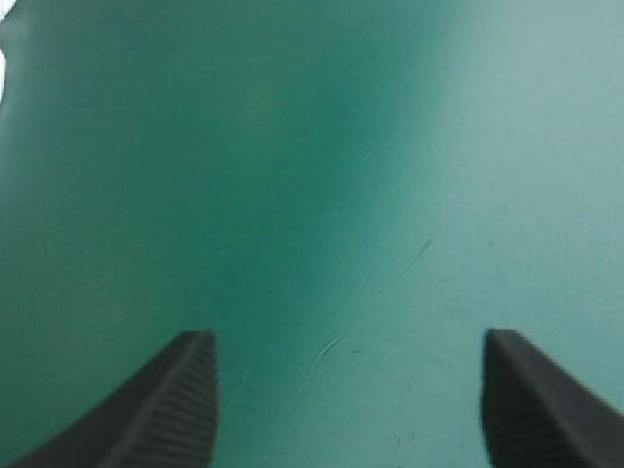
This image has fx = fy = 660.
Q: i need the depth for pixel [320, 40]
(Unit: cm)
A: roughly 52.6 centimeters
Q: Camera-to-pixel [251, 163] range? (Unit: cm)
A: roughly 41.0 centimeters
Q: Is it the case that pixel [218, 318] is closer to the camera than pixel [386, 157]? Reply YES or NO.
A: YES
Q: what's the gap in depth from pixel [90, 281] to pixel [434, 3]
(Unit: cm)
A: roughly 24.1 centimeters
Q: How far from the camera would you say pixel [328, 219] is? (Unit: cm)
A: roughly 37.7 centimeters
